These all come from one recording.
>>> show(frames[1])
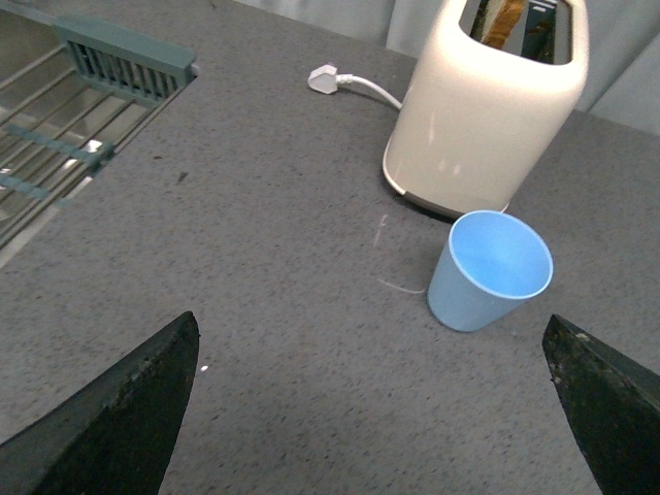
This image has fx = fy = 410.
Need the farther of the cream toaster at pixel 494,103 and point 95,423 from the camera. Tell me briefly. The cream toaster at pixel 494,103 is the farther one.
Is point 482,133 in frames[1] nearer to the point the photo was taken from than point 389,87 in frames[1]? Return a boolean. True
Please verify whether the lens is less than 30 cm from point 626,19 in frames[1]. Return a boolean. False
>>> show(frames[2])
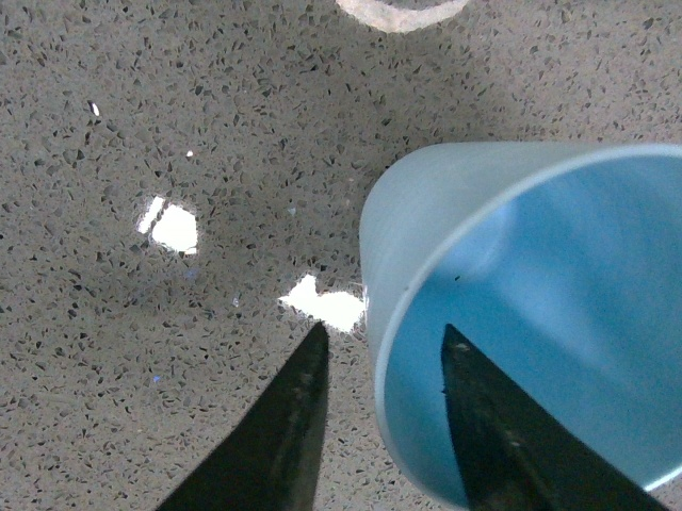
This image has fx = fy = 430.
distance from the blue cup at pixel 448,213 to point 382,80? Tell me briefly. roughly 8 cm
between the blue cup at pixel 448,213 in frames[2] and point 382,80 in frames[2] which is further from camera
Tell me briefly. I think point 382,80 in frames[2].
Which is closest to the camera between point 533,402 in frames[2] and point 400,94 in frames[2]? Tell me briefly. Point 533,402 in frames[2] is the nearer one.
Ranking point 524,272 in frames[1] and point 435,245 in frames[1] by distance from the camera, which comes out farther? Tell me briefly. My answer is point 435,245 in frames[1].
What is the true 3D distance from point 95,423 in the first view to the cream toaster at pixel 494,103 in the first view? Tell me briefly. It's about 33 cm.
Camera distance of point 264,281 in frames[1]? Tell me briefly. About 35 cm from the camera.
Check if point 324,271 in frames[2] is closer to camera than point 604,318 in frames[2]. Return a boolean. False
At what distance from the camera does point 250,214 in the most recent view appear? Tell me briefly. Maybe 14 cm.
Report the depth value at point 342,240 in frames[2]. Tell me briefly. That's 15 cm.
